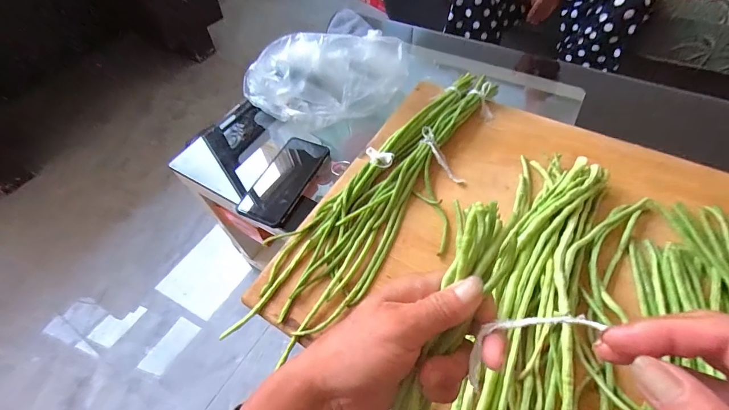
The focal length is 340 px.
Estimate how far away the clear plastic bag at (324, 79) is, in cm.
59.4
